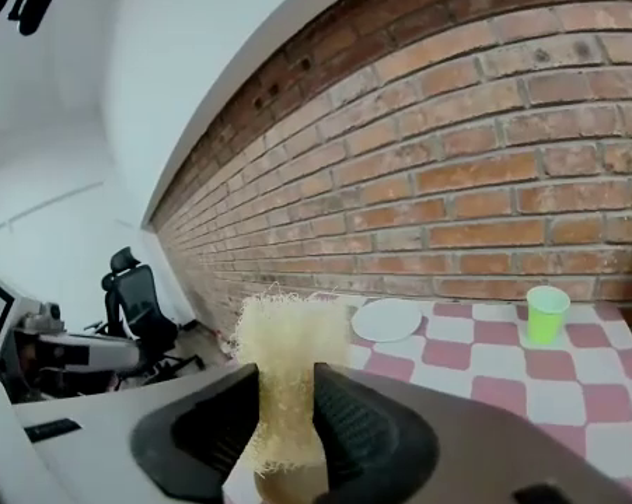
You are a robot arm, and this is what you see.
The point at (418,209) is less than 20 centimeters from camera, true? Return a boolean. False
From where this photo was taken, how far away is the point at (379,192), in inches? 18.9 inches
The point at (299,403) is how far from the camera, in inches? 3.9 inches
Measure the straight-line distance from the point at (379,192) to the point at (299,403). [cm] 46.6 centimeters
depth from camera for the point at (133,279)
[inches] 53.2 inches
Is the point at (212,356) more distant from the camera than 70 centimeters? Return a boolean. True
